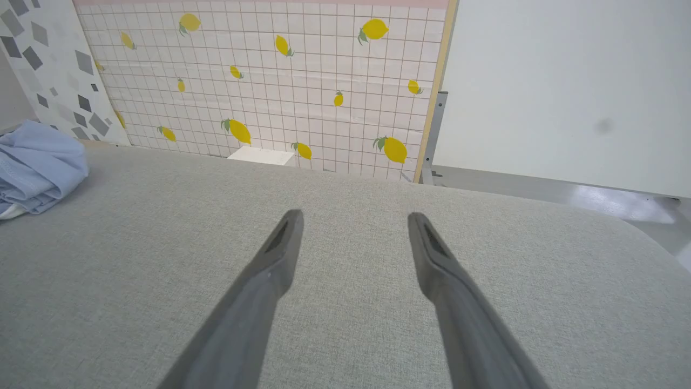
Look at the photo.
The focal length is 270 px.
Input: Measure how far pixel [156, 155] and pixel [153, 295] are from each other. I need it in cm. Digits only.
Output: 35.5
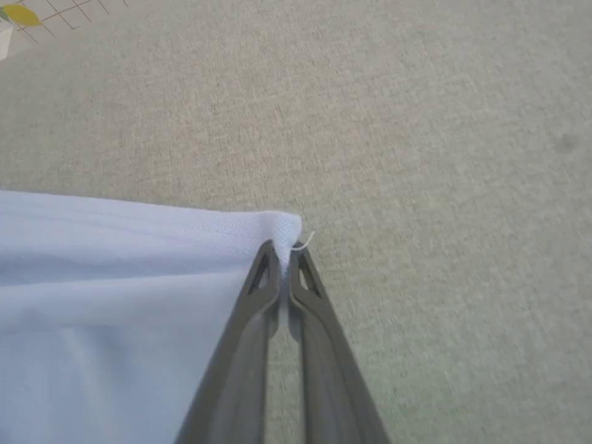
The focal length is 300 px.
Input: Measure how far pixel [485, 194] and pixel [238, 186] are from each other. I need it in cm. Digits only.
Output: 11.4
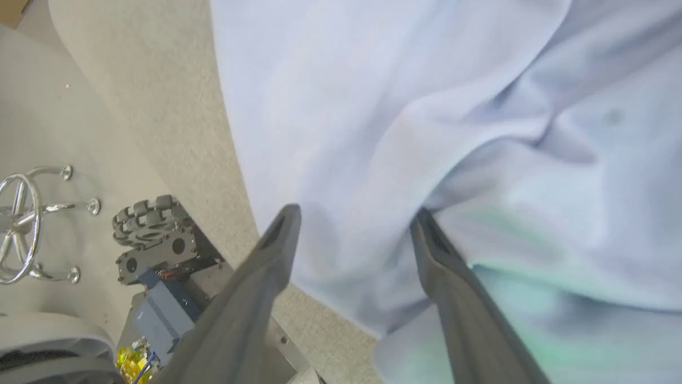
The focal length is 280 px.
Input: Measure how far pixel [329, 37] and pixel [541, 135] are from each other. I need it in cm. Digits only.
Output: 10.1
